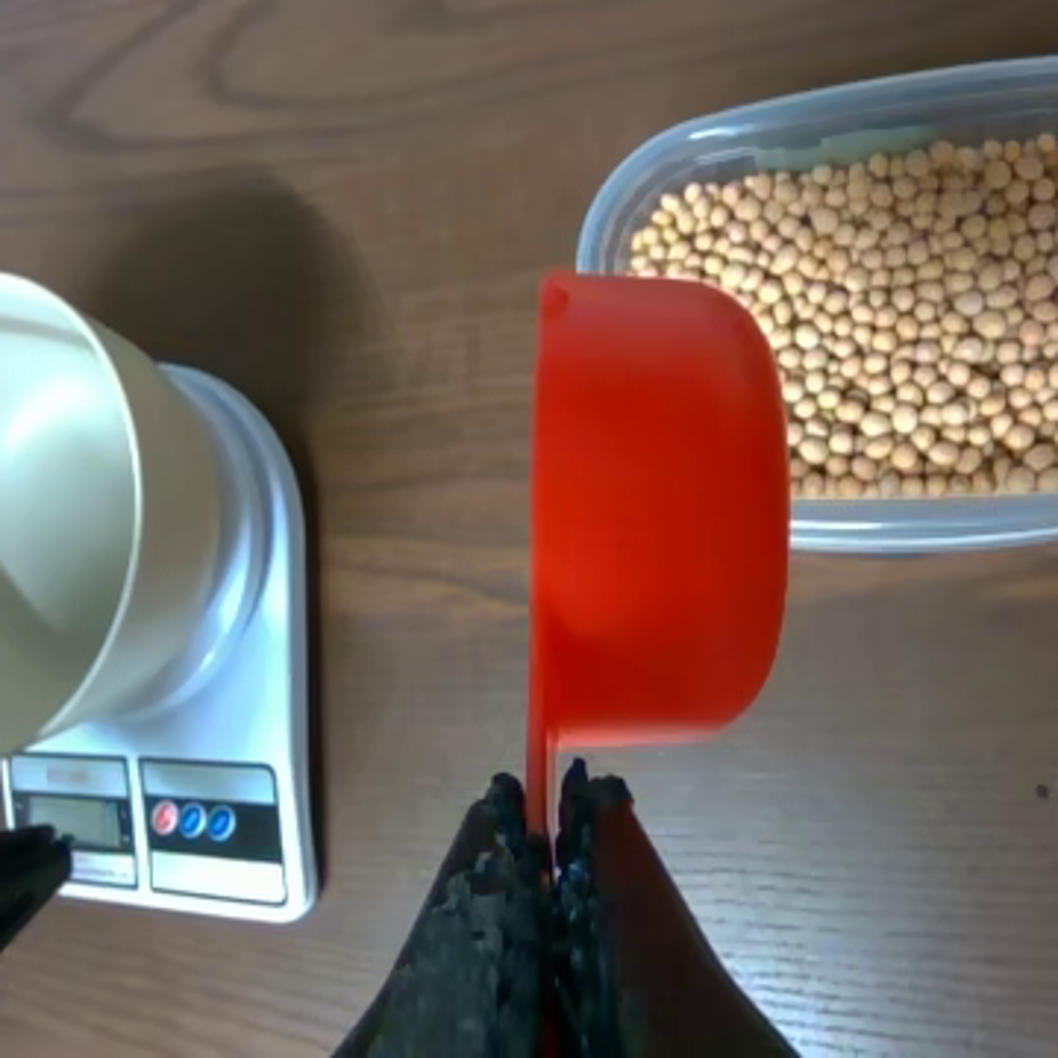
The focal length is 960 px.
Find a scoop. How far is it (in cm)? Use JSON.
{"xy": [662, 474], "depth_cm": 9.9}
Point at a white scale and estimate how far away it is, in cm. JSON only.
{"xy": [166, 783], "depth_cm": 37.9}
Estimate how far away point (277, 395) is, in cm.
39.5
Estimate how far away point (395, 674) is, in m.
0.37
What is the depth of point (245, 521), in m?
0.35
